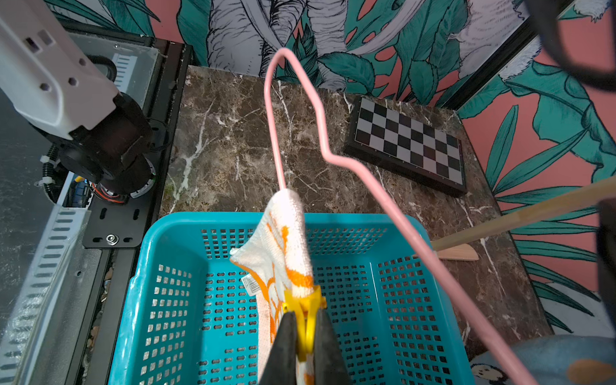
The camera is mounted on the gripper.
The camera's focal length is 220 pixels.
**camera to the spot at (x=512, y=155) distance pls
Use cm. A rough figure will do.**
It's roughly 55 cm from the lens.

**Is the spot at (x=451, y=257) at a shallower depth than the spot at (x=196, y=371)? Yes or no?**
no

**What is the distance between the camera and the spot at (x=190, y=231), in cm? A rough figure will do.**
Depth: 25 cm.

